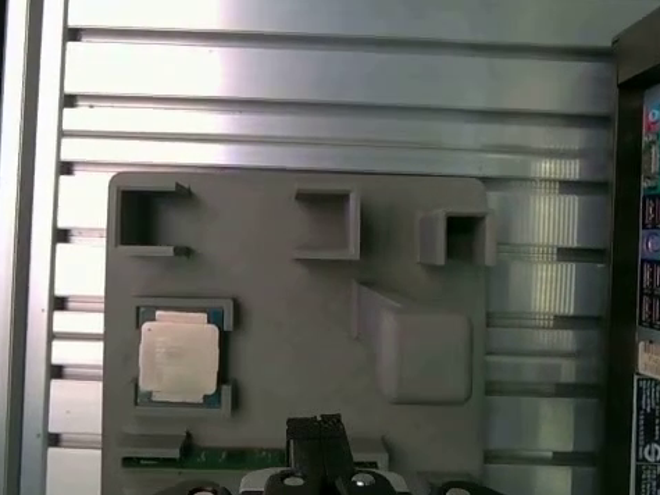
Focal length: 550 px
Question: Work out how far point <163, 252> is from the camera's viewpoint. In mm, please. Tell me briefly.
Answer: Relative to the camera, point <163, 252> sits at a depth of 272 mm.

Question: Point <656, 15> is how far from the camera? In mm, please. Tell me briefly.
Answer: The camera is separated from point <656, 15> by 287 mm.

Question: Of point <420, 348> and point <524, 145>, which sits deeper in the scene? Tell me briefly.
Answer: Between point <420, 348> and point <524, 145>, the more distant from the lens is point <524, 145>.

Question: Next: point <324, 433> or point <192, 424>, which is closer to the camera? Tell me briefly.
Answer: Between point <324, 433> and point <192, 424>, the one more in the foreground is point <324, 433>.

